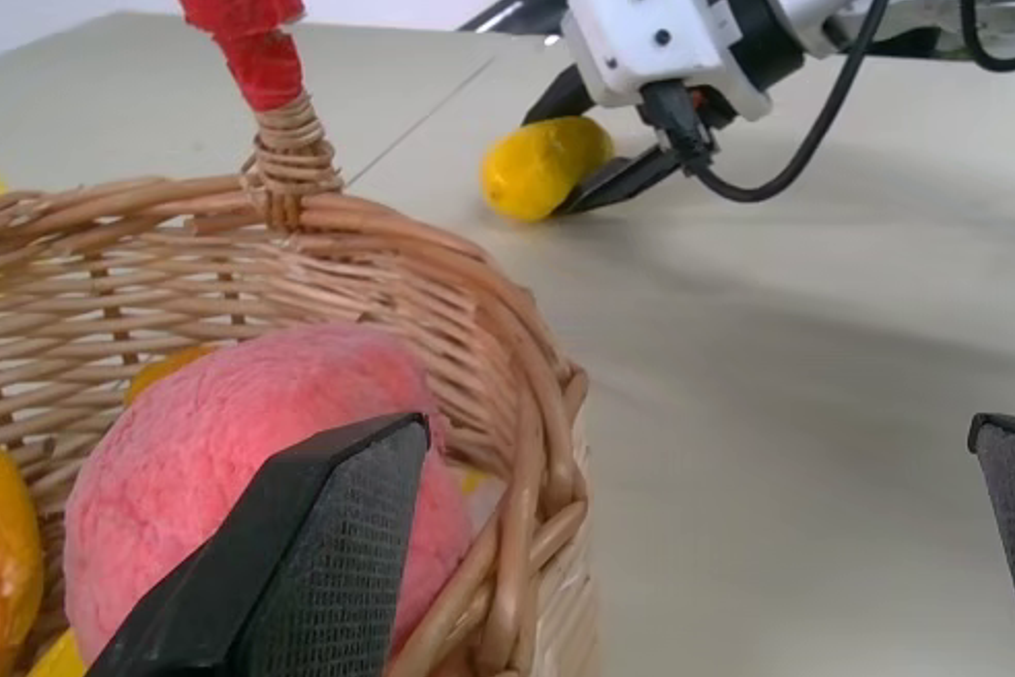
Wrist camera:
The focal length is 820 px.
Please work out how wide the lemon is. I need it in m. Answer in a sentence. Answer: The physical width of the lemon comes out to 0.042 m.
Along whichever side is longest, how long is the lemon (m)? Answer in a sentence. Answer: The real-world length of the lemon comes to approximately 0.063 m.
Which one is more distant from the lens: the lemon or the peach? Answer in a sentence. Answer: Looking at the lemon and the peach, the one further back is the lemon.
